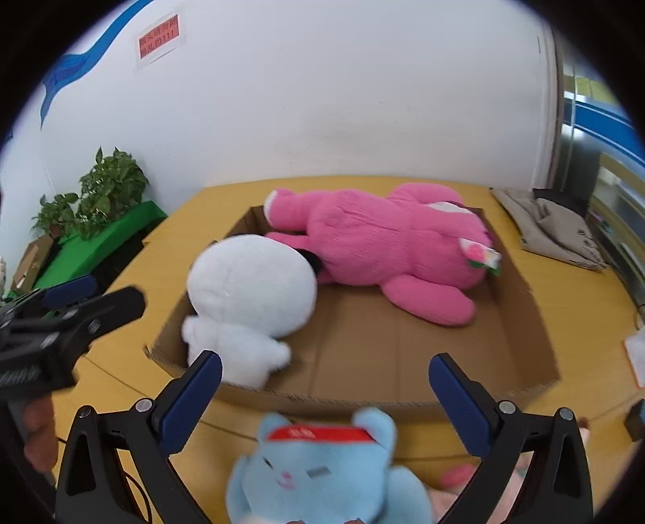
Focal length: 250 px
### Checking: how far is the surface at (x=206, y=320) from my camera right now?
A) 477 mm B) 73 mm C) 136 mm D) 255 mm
D

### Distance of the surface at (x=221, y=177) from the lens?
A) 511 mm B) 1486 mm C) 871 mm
C

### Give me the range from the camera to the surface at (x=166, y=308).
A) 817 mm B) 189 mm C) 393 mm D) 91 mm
C

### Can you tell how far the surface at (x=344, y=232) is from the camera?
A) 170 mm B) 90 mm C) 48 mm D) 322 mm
D

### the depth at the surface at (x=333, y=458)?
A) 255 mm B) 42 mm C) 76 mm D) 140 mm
D

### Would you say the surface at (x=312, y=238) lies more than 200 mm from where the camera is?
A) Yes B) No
A

